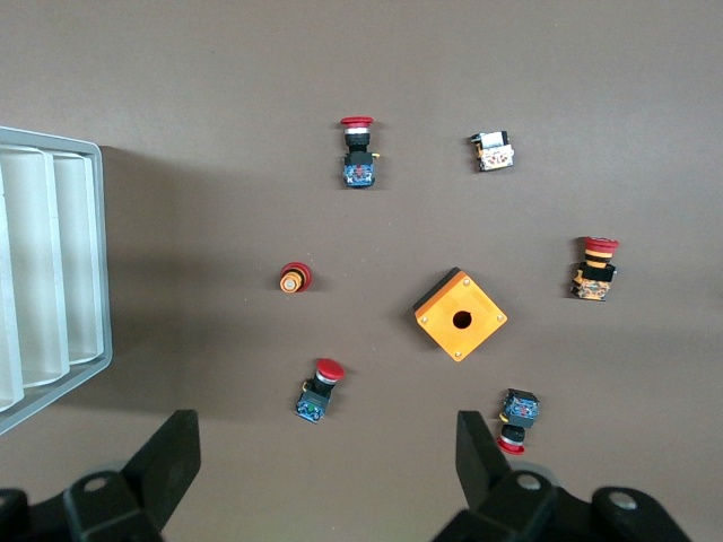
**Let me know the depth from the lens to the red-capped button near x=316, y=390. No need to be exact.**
558 mm.

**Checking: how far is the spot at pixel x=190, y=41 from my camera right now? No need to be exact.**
505 mm.

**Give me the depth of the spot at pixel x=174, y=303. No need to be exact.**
566 mm.

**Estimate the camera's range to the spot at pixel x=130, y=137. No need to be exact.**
527 mm.

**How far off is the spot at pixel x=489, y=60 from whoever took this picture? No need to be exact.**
502 mm.

